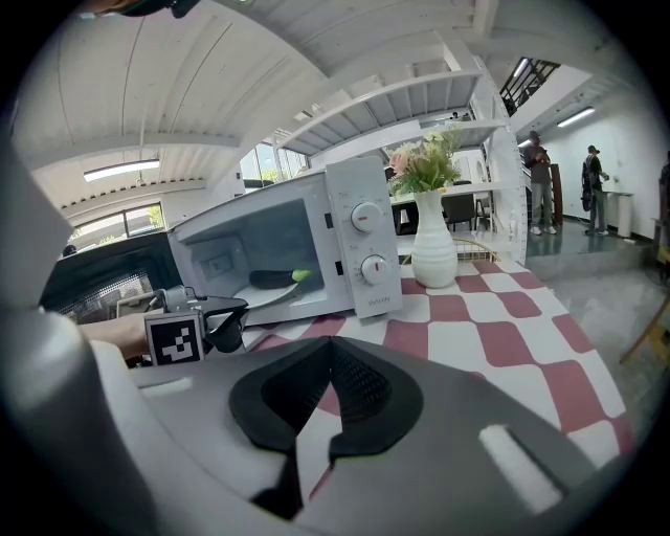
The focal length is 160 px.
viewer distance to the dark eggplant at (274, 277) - 12.9 in.
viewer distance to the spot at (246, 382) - 2.0 in.
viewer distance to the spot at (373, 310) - 9.7 in.
